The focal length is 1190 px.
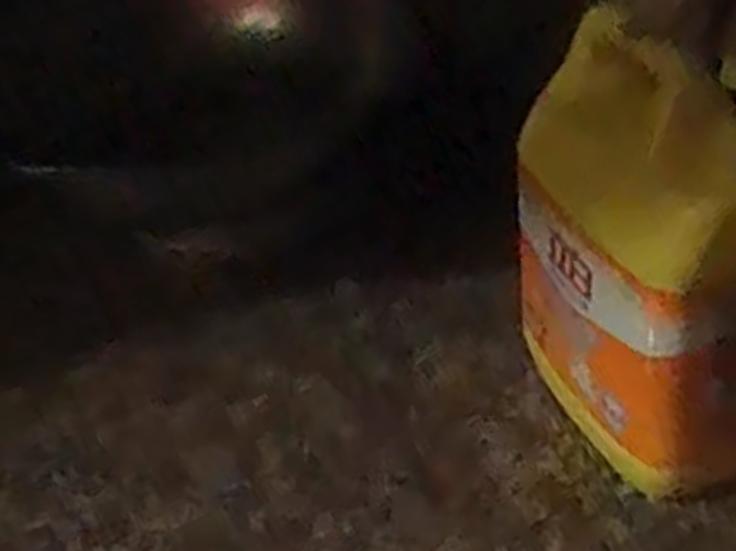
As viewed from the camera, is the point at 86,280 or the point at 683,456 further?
the point at 86,280

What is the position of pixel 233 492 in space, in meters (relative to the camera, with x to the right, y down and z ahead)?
(-0.090, 0.146, 0.813)

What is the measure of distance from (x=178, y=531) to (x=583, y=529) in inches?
10.40

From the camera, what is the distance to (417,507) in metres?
0.784

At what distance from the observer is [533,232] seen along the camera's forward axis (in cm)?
77.2

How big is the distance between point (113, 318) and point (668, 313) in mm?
592

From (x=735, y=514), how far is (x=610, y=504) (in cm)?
7.9

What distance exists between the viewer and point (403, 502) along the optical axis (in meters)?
0.789

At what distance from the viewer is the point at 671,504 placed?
29.87 inches

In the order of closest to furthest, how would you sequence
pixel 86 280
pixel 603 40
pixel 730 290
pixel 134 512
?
pixel 730 290 → pixel 603 40 → pixel 134 512 → pixel 86 280

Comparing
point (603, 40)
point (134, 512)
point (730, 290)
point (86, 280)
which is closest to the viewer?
point (730, 290)

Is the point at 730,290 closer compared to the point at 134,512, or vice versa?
the point at 730,290

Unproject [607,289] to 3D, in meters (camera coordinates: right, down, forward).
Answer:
(0.145, 0.008, 0.714)

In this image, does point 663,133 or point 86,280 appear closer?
point 663,133

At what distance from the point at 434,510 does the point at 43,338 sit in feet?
1.757

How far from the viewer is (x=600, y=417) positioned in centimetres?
73.7

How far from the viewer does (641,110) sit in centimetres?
71.4

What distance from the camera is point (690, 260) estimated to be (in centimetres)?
65.5

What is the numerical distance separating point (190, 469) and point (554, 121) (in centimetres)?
34.6

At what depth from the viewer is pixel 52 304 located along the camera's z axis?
112.2cm

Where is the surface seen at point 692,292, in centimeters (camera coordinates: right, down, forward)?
(18.5, 1.0, 66.7)

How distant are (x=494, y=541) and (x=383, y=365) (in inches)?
7.28

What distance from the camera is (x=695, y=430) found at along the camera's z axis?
28.94 inches
